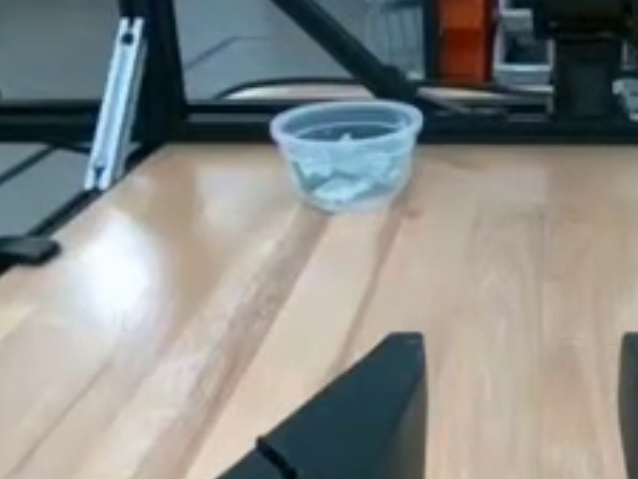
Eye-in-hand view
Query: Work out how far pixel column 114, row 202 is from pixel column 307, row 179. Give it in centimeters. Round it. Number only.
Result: 15
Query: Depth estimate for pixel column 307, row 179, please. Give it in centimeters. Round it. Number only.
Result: 63
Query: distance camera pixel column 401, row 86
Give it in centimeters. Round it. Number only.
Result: 75
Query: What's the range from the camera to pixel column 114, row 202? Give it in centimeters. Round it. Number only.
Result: 68
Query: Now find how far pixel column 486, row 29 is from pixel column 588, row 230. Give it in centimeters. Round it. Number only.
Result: 221
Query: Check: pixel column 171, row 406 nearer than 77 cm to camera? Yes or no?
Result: yes
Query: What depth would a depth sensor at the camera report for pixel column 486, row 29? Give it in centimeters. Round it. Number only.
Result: 267
